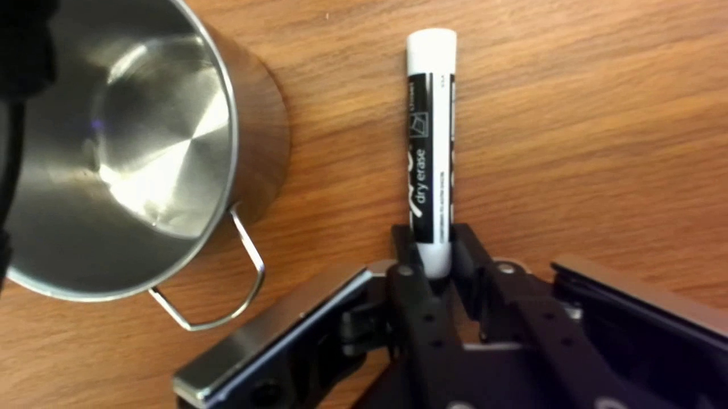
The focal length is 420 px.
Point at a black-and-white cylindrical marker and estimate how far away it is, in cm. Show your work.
Location: (433, 41)
Endpoints: (431, 28), (431, 278)
Size in the image = 278 - 28 = 250 px
Actual size: about 9.4 cm
Distance from the camera = focal length * actual size / size in the image = 420 * 9.4 / 250 = 15.8 cm
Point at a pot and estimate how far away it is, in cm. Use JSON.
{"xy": [155, 157], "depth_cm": 19.1}
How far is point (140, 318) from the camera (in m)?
0.204
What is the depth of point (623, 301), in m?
0.109
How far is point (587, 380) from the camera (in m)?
0.074
